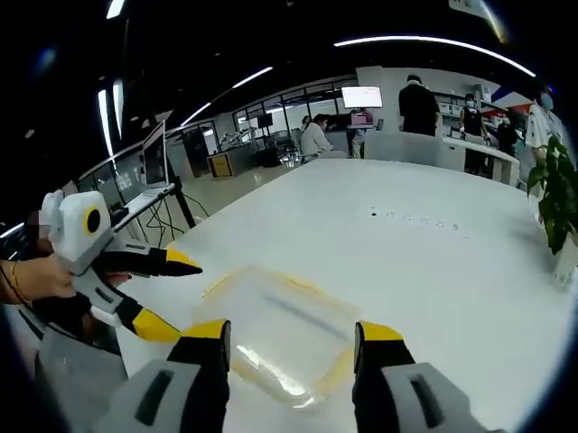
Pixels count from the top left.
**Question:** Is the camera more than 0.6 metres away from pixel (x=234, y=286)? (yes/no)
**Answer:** no

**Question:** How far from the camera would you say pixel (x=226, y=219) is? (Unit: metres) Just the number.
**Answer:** 0.6

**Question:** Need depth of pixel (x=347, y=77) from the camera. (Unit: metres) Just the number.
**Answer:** 3.2

